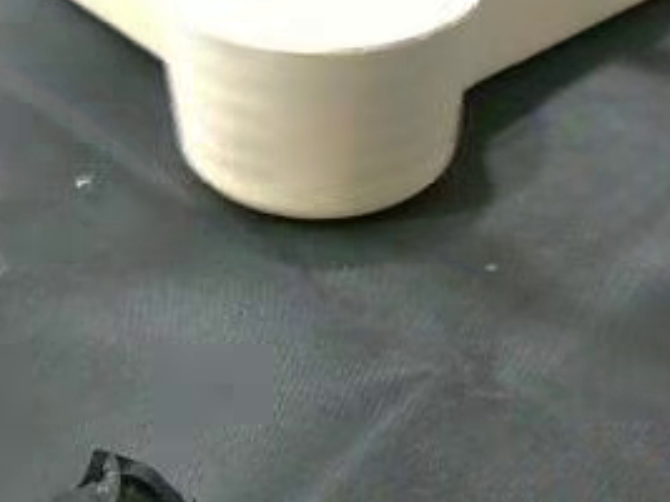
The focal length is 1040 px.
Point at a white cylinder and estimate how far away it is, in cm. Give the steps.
Location: (319, 46)
Edges: (169, 58), (464, 85)
Size in the image = √((464 - 169)² + (85 - 58)²) = 296 px
Real size ≈ 5.3 cm
Depth = focal length × real size / size in the image = 1040 × 5.3 / 296 = 18.6 cm
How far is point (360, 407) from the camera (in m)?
0.17
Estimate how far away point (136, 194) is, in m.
0.20
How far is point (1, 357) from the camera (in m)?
0.17
